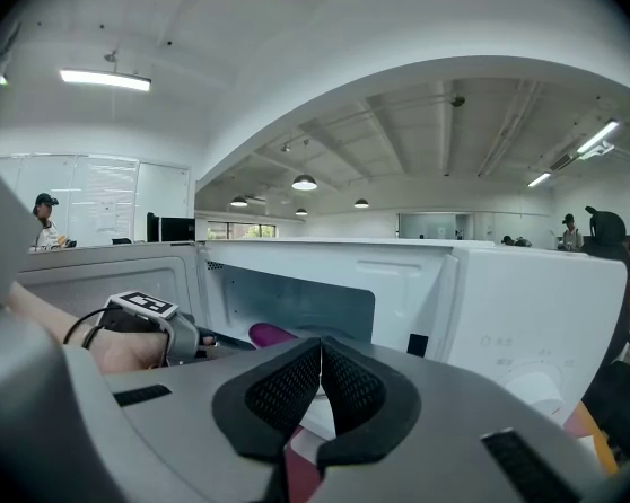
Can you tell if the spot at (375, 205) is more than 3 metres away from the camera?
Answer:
Yes.
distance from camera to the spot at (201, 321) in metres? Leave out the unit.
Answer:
0.26
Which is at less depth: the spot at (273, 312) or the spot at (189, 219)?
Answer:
spot at (273, 312)
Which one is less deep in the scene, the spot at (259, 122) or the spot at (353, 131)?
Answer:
spot at (259, 122)
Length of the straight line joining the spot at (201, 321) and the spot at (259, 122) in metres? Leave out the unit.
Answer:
2.06
